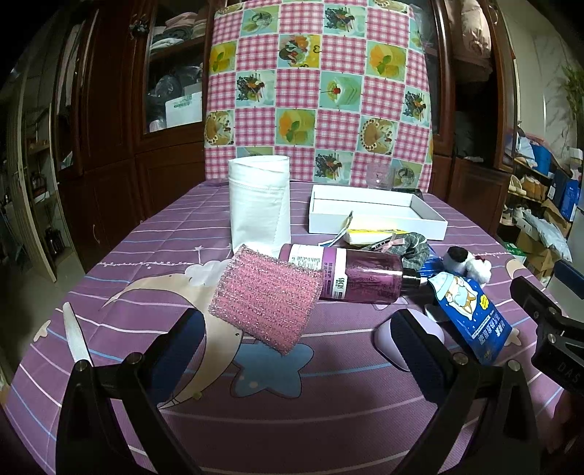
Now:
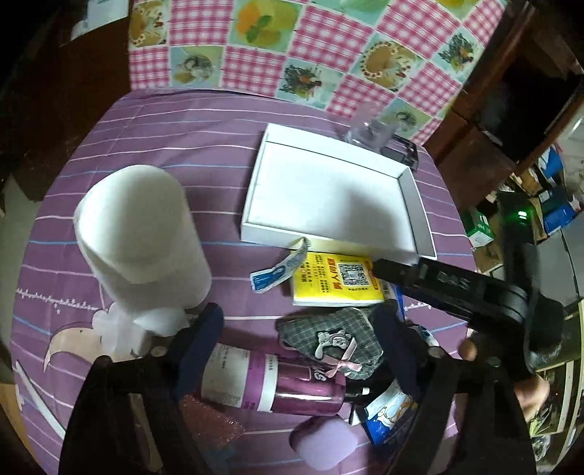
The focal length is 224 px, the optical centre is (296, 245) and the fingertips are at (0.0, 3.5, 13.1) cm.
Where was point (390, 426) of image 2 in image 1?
[468, 316]
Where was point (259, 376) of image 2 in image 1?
[333, 252]
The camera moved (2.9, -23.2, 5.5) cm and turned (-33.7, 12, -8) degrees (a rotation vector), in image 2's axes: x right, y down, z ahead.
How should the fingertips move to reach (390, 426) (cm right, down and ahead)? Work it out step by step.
In image 1: (468, 316)
Lens distortion: too large to triangulate
Depth by eye ≈ 17.6 cm
Right of the camera ≈ 10.7 cm
Down from the camera ≈ 20.8 cm
From the fingertips = (right, down, depth) − fingertips = (10.7, 20.8, 17.6) − (0.0, 3.5, 13.1) = (10.7, 17.3, 4.5) cm
Between the fingers? no
